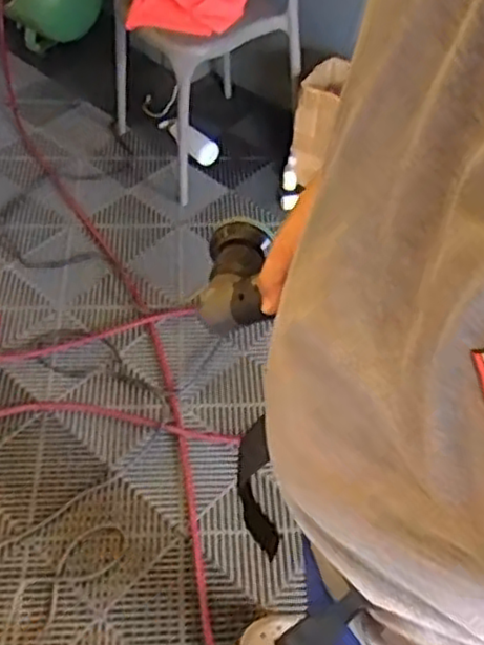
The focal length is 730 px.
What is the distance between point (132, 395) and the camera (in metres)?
1.54

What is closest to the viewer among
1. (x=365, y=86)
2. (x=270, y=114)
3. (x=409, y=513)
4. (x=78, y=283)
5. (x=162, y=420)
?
(x=365, y=86)

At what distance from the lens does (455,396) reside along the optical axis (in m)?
0.25

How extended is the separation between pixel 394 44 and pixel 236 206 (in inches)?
65.48

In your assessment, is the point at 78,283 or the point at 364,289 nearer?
the point at 364,289

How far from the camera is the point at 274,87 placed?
2.11m

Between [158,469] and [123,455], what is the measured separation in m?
0.08

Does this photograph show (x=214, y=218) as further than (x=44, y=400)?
Yes

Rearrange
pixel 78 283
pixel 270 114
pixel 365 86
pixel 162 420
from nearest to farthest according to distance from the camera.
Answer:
pixel 365 86, pixel 162 420, pixel 78 283, pixel 270 114

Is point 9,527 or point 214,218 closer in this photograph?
point 9,527

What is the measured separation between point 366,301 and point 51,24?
2192 millimetres

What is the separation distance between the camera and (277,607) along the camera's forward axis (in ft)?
4.23

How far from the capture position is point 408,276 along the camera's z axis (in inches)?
11.29

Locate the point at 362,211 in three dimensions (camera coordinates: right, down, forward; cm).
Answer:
(5.2, -4.8, 31.7)

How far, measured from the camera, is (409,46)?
270mm

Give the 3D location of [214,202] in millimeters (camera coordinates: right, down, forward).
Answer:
(-72, -315, 1915)

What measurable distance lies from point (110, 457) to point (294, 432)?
1112mm

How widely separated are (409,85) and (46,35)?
223.2 centimetres

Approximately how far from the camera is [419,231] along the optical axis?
0.28 meters

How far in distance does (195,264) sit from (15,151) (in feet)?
2.17

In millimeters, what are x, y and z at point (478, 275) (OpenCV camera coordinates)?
(73, -15, 229)

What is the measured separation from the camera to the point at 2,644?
121.4 cm

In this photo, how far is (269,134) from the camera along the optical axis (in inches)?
80.81
